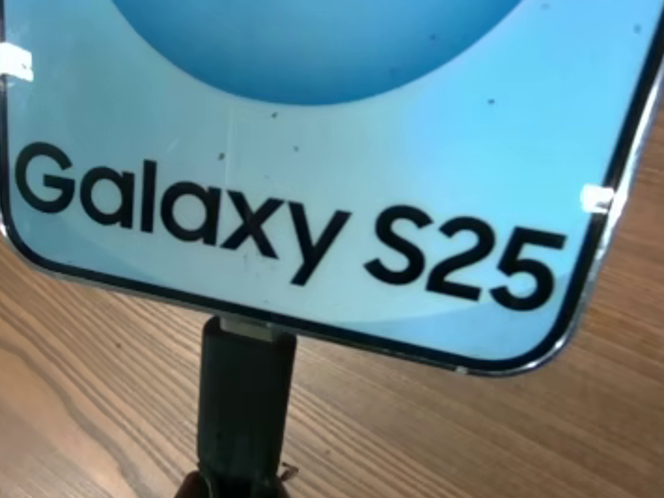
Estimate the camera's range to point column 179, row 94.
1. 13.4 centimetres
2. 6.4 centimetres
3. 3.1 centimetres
2
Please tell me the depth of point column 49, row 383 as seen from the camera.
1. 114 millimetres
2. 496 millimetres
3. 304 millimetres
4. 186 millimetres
2
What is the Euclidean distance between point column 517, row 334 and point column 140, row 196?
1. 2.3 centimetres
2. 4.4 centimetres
2
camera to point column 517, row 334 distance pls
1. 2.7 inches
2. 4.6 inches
1
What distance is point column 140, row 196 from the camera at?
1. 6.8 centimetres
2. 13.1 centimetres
1
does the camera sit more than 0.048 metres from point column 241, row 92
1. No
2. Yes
2
